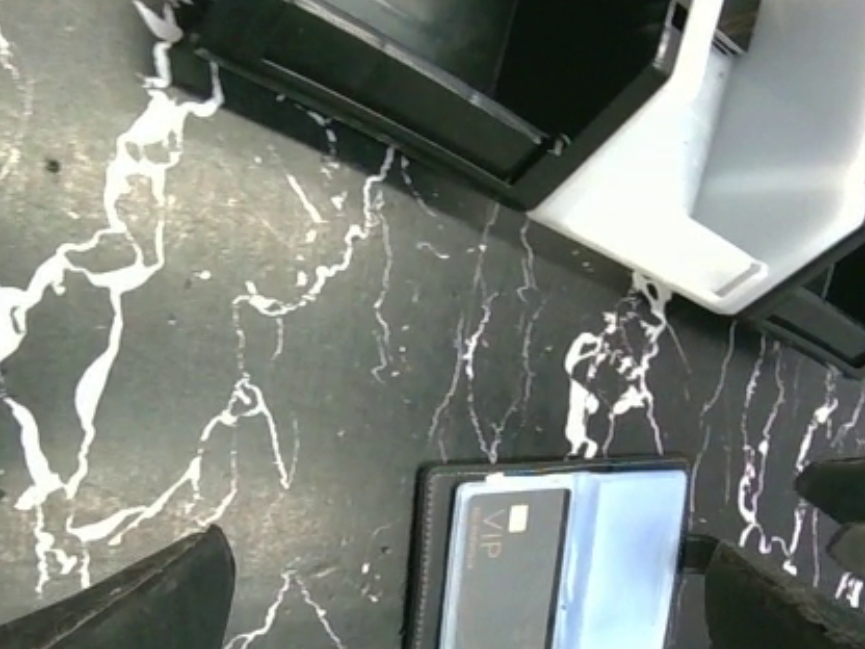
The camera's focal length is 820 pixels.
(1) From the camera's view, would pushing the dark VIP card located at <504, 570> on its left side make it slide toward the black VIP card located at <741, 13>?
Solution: yes
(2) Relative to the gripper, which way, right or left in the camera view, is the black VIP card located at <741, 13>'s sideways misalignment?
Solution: right
